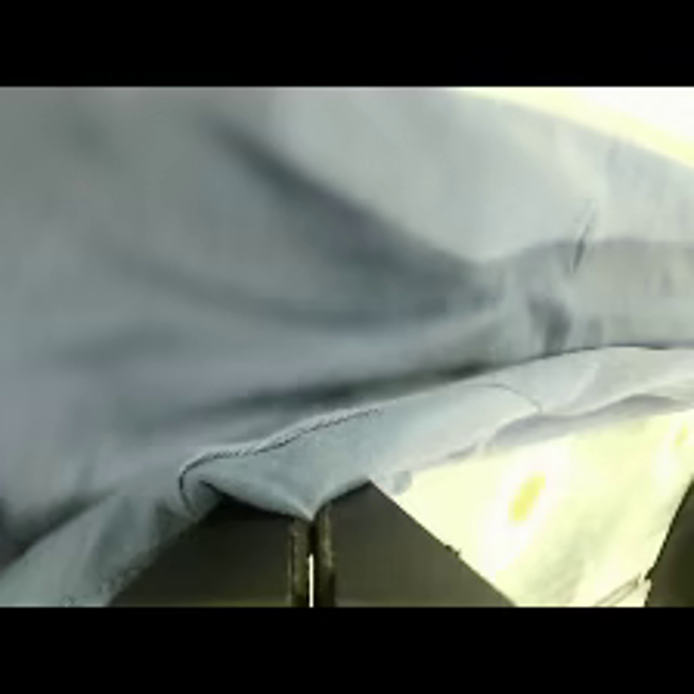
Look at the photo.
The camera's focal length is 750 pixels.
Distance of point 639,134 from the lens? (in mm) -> Approx. 399 mm
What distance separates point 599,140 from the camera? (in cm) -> Approx. 37.3 cm
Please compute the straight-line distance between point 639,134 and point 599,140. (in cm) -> Approx. 4.2 cm
